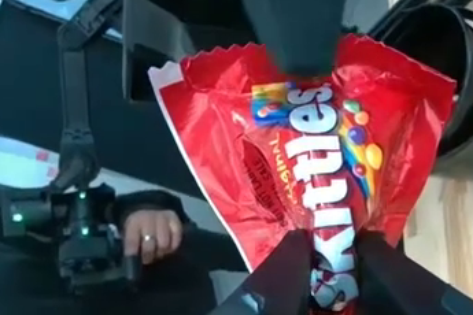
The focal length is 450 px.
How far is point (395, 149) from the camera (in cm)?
10.3
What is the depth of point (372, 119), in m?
0.101
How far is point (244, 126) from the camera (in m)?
0.104
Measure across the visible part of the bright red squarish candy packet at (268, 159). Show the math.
Physical size ≈ 6.2 cm
Edges: (167, 120), (407, 213)
Size in pixels = √((407 - 167)² + (213 - 120)²) = 257 px
